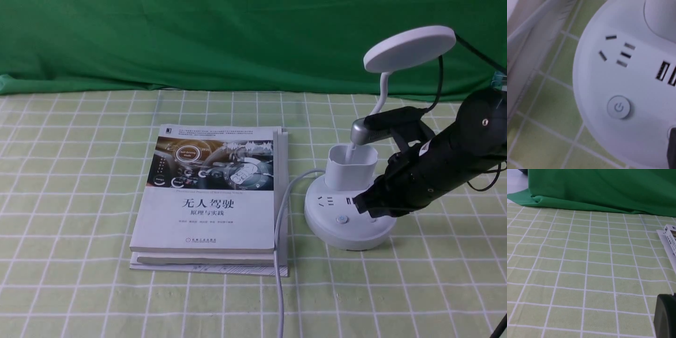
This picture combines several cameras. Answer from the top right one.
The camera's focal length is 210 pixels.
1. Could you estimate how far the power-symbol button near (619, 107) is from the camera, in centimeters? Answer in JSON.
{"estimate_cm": 15.3}
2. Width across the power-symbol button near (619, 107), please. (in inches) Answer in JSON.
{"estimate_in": 0.7}
